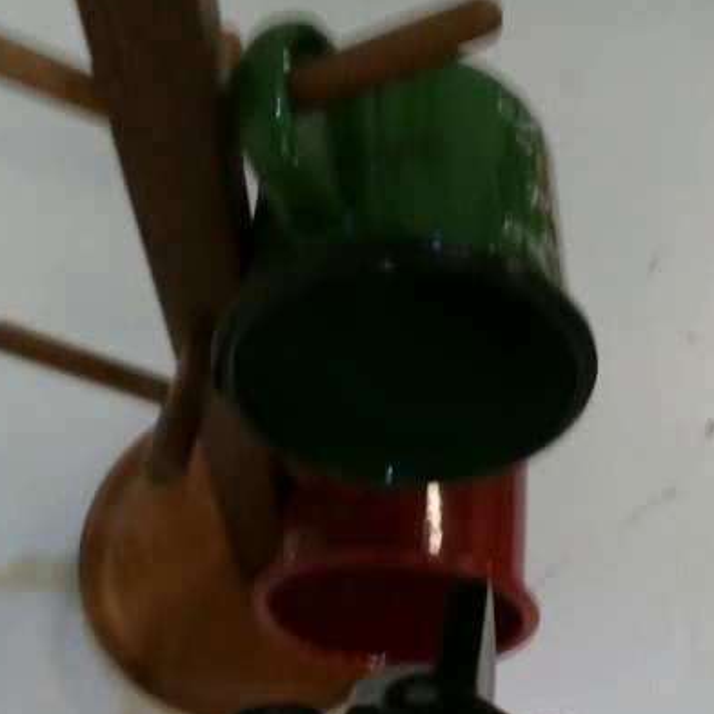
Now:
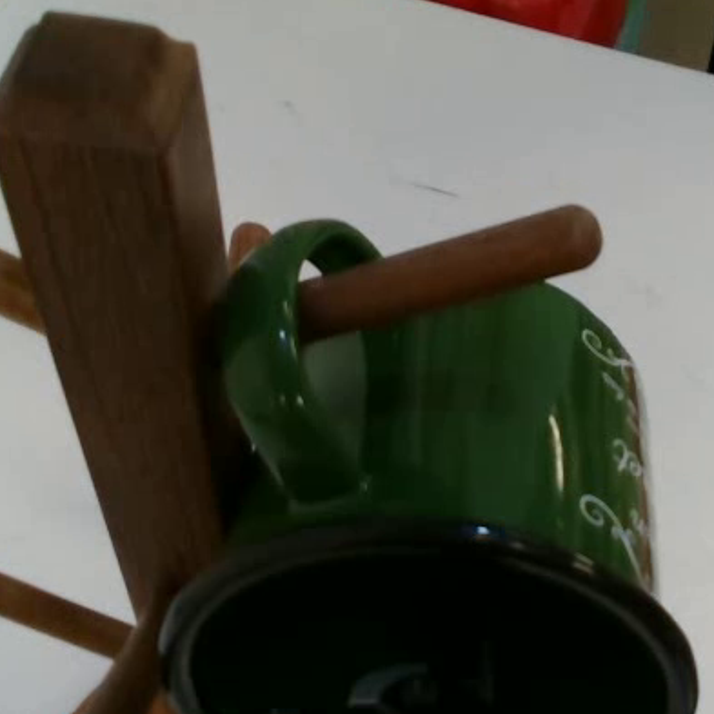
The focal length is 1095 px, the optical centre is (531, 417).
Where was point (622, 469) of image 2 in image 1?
[533, 205]
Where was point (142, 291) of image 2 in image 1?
[178, 79]
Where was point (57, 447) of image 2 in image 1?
[40, 257]
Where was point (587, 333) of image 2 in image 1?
[502, 103]
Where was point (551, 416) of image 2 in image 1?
[476, 165]
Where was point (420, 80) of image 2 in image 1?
out of view
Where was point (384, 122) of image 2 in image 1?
out of view
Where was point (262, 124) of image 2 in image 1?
out of view
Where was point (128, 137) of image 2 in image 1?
out of view
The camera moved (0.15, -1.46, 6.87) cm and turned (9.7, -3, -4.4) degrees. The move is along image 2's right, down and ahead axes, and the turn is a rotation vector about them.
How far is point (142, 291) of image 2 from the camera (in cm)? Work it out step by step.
Same point in image 1: (178, 79)
Lens distortion: small
With the camera's turn undone = (178, 79) rotated by (-9.7, 3, 4.4) degrees = (271, 255)
Disparity in x = 271 − 142 = 129 px
Pixels from centre = 271 − 531 = -260 px
Depth = (focal length × move right − pixels from centre × move ahead) / disparity = (1095 × 0.15 − (-260) × 6.87) / 129 = (164.25 − (-1786.2)) / 129 = 1950.45 / 129 = 15.1 cm
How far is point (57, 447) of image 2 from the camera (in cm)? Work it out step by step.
Same point in image 1: (40, 257)
Lens distortion: small
With the camera's turn undone = (40, 257) rotated by (-9.7, 3, 4.4) degrees = (119, 411)
Disparity in x = 119 − 57 = 62 px
Pixels from centre = 119 − 531 = -412 px
Depth = (focal length × move right − pixels from centre × move ahead) / disparity = (1095 × 0.15 − (-412) × 6.87) / 62 = (164.25 − (-2830.44)) / 62 = 2994.69 / 62 = 48.3 cm
